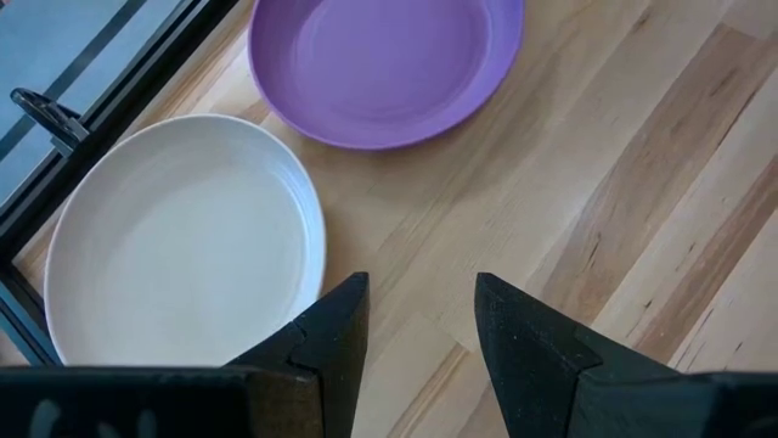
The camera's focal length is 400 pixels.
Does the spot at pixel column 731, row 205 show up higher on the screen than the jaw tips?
yes

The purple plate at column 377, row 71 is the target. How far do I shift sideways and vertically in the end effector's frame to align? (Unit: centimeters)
left: 2.1 centimeters, then up: 6.1 centimeters

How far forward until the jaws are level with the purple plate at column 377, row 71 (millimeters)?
approx. 215 millimeters

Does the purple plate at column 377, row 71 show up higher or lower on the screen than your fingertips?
higher

